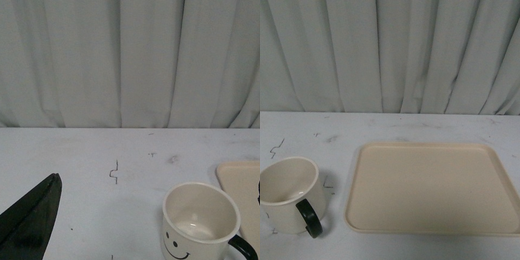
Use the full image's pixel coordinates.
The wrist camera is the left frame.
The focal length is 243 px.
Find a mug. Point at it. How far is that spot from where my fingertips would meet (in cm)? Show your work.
Where the fingertips would meet: at (154, 175), depth: about 10.2 cm
Mug: at (200, 221), depth: about 38.1 cm
Ahead = object depth - fingertip depth = 38.1 - 10.2 = 27.9 cm
Right of the fingertips: about 9.7 cm
Down from the fingertips: about 13.2 cm
Straight-line distance = sqrt(ahead^2 + right^2 + down^2) = sqrt(27.9^2 + 9.7^2 + 13.2^2) = 32.4 cm
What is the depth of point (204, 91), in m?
0.546
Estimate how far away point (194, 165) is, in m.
0.506
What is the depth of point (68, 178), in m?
0.471
